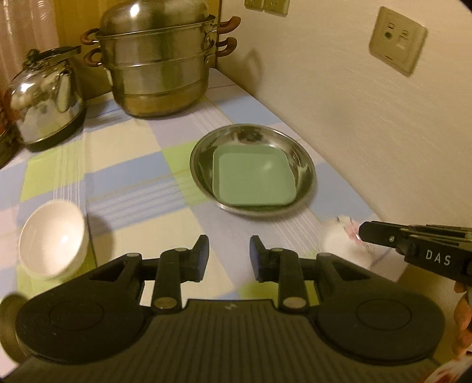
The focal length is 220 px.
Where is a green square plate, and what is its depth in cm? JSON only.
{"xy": [250, 174], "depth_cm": 38.9}
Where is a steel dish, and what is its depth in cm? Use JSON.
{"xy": [241, 133], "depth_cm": 42.5}
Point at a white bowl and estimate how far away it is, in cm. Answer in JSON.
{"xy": [55, 234], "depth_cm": 25.5}
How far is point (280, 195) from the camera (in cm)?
36.0
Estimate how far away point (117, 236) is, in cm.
29.6
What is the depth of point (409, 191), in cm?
28.2
